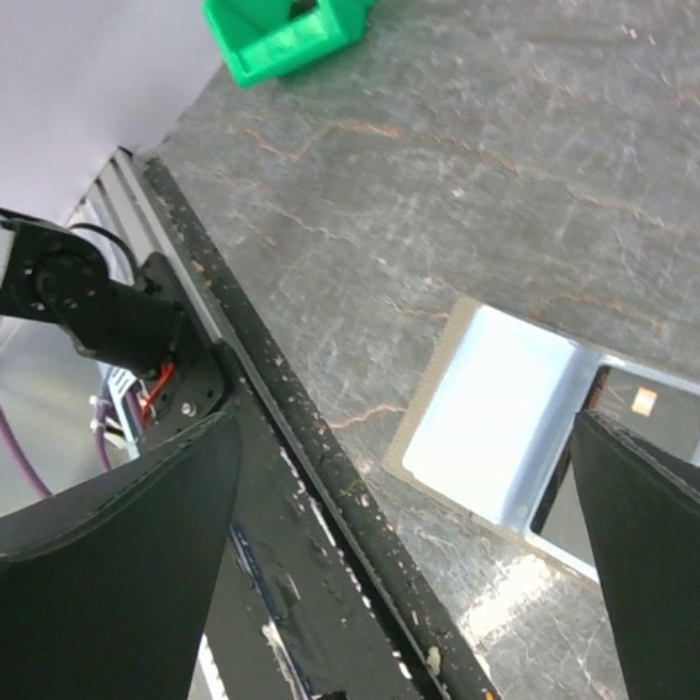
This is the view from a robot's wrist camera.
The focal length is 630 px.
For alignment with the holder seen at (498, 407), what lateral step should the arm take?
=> 0.044m right
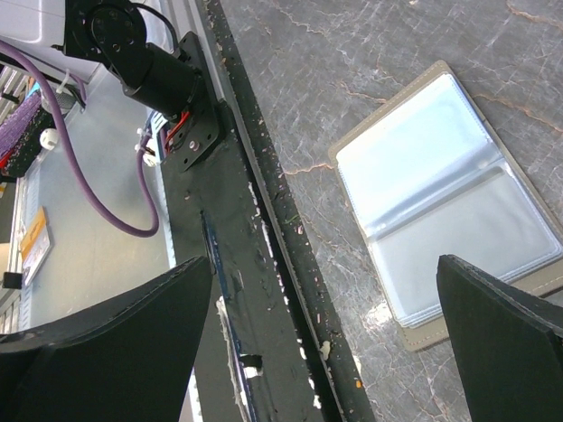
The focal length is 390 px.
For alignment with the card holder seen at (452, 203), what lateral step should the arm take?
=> 0.074m right
